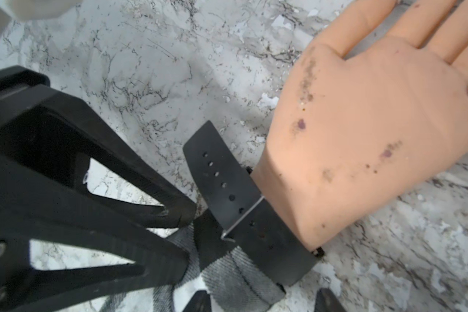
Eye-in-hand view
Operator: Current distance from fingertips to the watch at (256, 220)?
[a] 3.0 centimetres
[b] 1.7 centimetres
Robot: [a]
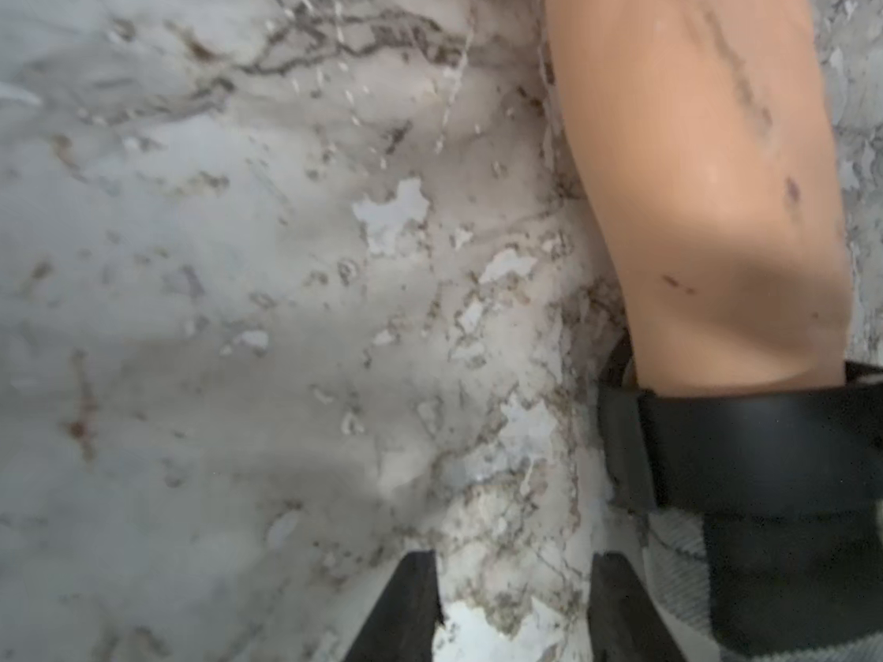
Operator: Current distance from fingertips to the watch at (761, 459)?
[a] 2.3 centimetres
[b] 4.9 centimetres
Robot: [b]
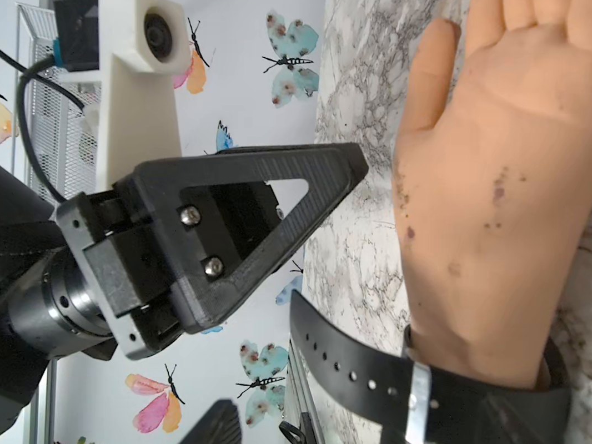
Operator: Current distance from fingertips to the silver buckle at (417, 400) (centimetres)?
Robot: 2.4 centimetres.
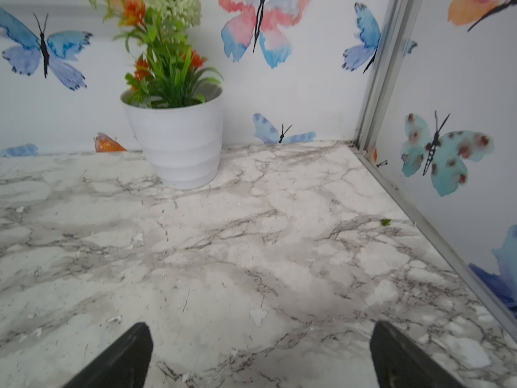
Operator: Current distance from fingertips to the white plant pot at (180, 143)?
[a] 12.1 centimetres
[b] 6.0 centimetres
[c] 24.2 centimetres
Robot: [c]
